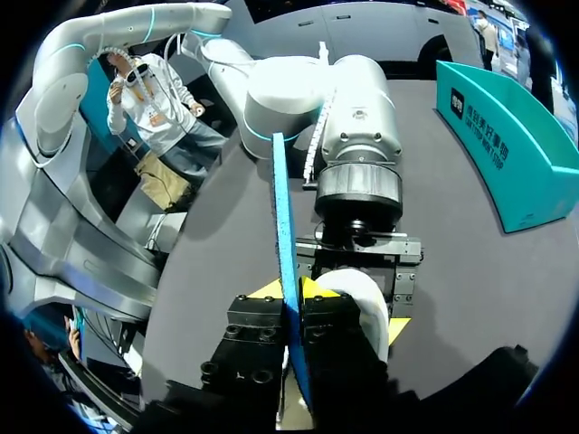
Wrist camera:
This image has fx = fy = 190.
Input: is the surface at (394, 67) closer than 100 inches to the camera
Yes or no?
Output: yes
Input: Looking at this photo, what's the depth of the insole at (282, 209) (inches)? Tell me briefly.
Output: 4 inches.
Input: Please determine how far apart the insole at (282, 209) and the surface at (394, 67) are. (in inches) Tell me briefly.
Output: Close to 97 inches.
